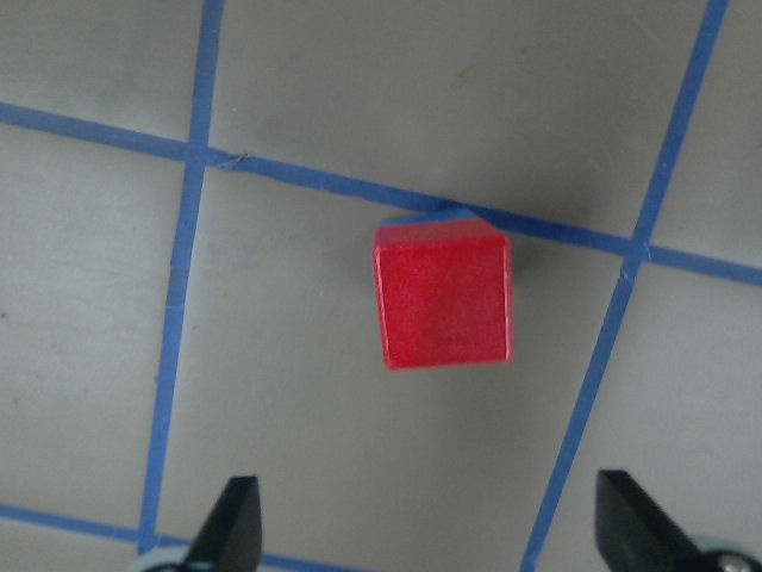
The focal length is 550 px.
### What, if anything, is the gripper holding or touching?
The gripper isn't holding anything.

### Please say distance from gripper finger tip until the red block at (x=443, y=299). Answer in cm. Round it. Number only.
7

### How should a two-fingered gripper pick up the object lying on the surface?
Grip it by two opposite sides.

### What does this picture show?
A red block sits on a pale surface marked with a grid of blue lines, with dark gripper fingertips at the bottom edge.

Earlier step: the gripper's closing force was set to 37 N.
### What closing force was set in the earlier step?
37 N

